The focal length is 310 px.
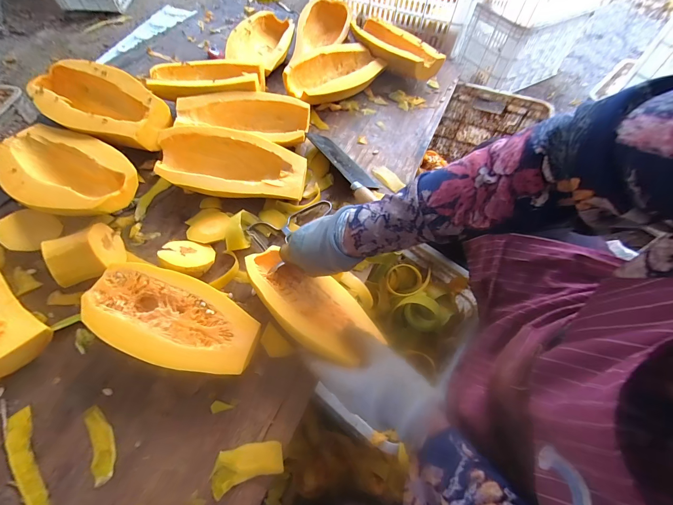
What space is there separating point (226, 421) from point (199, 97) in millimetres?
561

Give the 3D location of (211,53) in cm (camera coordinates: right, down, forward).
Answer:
(-31.8, -50.6, 78.6)

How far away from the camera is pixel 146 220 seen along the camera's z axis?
526 millimetres

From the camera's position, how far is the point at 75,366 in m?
0.397

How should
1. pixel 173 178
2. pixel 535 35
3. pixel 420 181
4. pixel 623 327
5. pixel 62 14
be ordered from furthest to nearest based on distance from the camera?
pixel 62 14 → pixel 535 35 → pixel 173 178 → pixel 420 181 → pixel 623 327

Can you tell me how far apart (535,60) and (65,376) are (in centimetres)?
186.2

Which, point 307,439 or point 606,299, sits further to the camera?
point 307,439

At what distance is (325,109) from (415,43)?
1.017 ft

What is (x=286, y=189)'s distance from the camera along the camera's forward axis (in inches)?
20.94

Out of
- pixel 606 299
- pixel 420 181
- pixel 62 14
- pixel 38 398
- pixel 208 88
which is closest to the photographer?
pixel 606 299

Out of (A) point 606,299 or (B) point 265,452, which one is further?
(B) point 265,452

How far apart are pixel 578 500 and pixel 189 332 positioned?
0.384m

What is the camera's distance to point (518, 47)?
121.0cm

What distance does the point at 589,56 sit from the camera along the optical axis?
1.697 meters

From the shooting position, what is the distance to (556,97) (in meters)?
1.486

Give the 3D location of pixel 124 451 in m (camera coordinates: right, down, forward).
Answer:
(-0.240, 0.225, 0.350)

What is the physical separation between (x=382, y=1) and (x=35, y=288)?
1092mm

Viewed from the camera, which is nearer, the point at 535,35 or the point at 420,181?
the point at 420,181

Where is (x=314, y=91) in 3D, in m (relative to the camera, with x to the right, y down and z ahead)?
(-0.047, -0.335, 0.645)

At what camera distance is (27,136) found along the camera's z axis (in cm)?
54.3

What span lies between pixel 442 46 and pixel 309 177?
73.0cm

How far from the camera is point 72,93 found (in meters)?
0.646

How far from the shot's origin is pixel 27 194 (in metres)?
0.461
